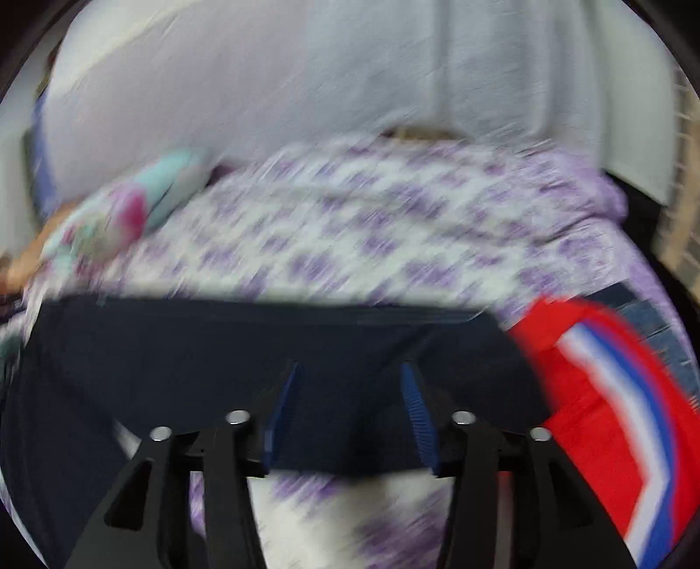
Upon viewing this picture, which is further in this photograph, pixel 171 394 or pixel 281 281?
pixel 281 281

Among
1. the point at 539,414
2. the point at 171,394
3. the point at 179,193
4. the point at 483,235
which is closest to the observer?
the point at 539,414

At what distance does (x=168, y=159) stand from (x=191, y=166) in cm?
7.6

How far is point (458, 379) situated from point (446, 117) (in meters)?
0.50

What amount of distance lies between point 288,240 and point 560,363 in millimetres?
373

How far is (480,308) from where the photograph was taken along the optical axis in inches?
10.51

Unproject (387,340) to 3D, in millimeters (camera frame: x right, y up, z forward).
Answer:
(31, -36, 232)

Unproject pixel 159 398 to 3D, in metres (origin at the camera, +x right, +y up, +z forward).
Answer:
(-0.163, -0.084, 0.176)

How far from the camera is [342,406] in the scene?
17.9cm

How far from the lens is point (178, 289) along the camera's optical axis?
0.31m

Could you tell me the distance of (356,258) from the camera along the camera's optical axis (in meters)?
0.34

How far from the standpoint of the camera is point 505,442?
6.2 cm

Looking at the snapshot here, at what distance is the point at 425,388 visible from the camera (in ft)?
0.30

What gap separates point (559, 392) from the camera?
0.14 meters

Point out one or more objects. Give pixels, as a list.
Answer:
- red striped garment [613, 394]

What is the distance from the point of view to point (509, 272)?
31.2 centimetres

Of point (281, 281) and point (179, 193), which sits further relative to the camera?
point (179, 193)

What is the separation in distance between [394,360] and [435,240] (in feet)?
0.71
